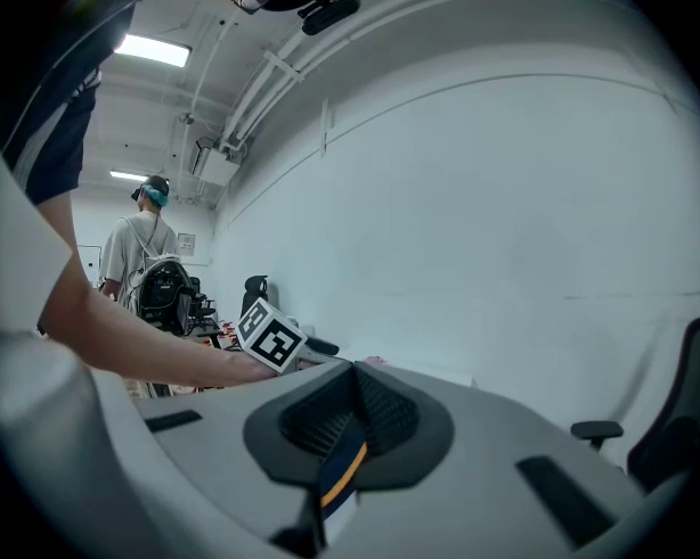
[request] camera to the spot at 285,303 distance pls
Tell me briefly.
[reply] About 131 centimetres from the camera.
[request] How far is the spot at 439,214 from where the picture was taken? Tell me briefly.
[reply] Roughly 62 centimetres.
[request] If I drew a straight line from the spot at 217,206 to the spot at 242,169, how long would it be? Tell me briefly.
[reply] Roughly 180 centimetres.
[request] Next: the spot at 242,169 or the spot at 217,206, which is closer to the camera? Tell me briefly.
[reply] The spot at 242,169, by the look of it.
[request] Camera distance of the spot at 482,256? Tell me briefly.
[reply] 52 centimetres.
